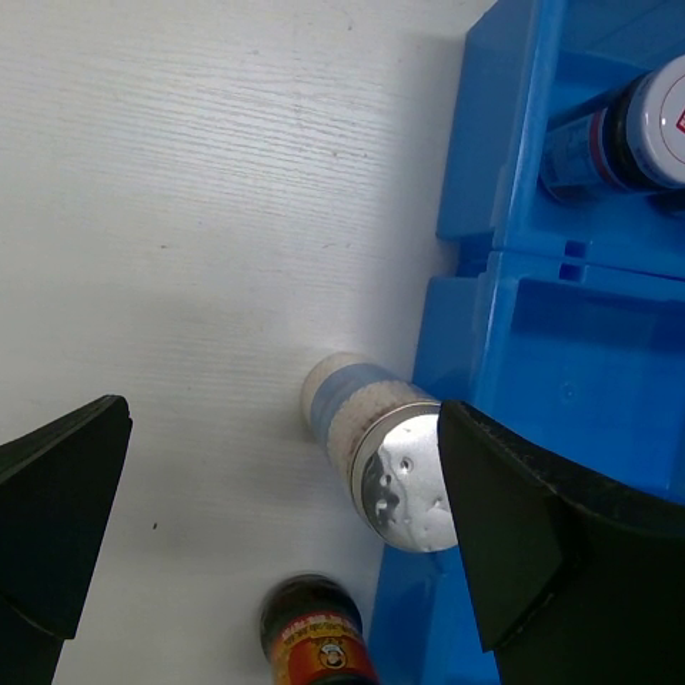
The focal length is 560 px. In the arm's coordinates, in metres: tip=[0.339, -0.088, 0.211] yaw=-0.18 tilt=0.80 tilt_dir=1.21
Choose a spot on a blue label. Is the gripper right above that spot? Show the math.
Blue label: pixel (354, 377)
Going straight down, the gripper lands at: (234, 343)
Offset right in the picture ≈ 0.057 m
Offset up in the picture ≈ -0.013 m
Picture right, in the arm's axes = (cos(yaw), sin(yaw)) = (cos(-0.18), sin(-0.18)) = (0.984, -0.179)
Picture up, in the arm's axes = (-sin(yaw), cos(yaw)) = (0.179, 0.984)
Move = offset right × picture right + offset up × picture up = 0.057 × (0.984, -0.179) + (-0.013) × (0.179, 0.984) = (0.054, -0.023) m
Target = tip + move = (0.339, -0.088) + (0.054, -0.023) = (0.393, -0.111) m
Length of the move = √(0.054² + (-0.023)²) = 0.059 m
Lined up (within 0.02 m)? 0.059 ≥ 0.02, so no
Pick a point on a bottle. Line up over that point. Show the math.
Bottle: pixel (674, 129)
Going straight down, the gripper lands at: (234, 343)
Offset right in the picture ≈ 0.202 m
Offset up in the picture ≈ 0.108 m
Picture right, in the arm's axes = (cos(yaw), sin(yaw)) = (cos(-0.18), sin(-0.18)) = (0.984, -0.179)
Picture up, in the arm's axes = (-sin(yaw), cos(yaw)) = (0.179, 0.984)
Move = offset right × picture right + offset up × picture up = 0.202 × (0.984, -0.179) + 0.108 × (0.179, 0.984) = (0.218, 0.070) m
Target = tip + move = (0.339, -0.088) + (0.218, 0.070) = (0.557, -0.018) m
Length of the move = √(0.218² + 0.070²) = 0.229 m
Lined up already (within 0.02 m)? 0.229 ≥ 0.02, so no
